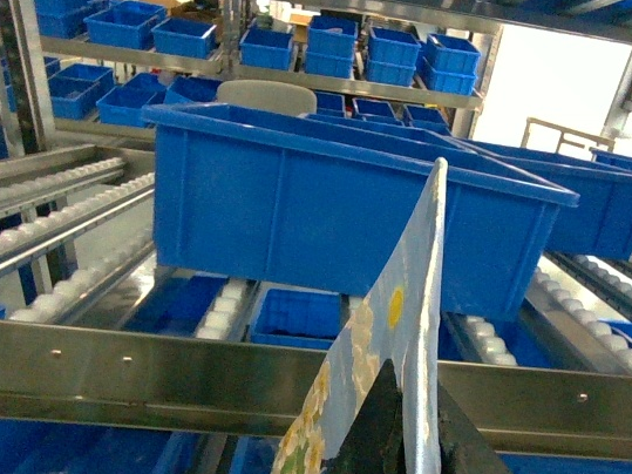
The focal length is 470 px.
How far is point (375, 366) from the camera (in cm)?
12.7
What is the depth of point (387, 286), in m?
0.132
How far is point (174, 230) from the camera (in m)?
0.528
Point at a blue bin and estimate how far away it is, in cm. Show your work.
Location: (280, 230)
Edge pixels: (156, 178), (545, 244)
Size in the image = sqrt((545 - 156)**2 + (244 - 178)**2) = 395 px
Real size ~ 44.7 cm
Distance from the camera = focal length * real size / size in the image = 470 * 44.7 / 395 = 53.2 cm
